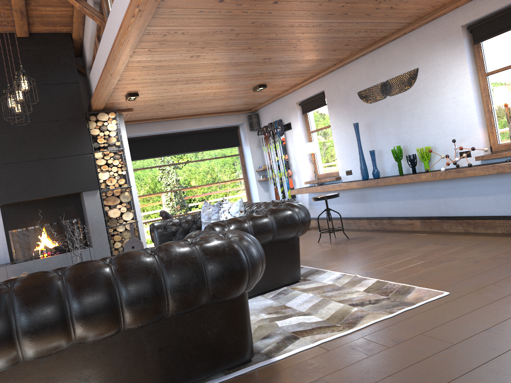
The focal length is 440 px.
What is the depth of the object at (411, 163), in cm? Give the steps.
Edges: (410, 154), (414, 173)
True size ≈ 26.5 cm
Size in pixels = √((414 − 410)² + (173 − 154)²) = 19 px
Distance from the camera = focal length × true size / size in pixels = 440 × 26.5 / 19 = 613.7 cm
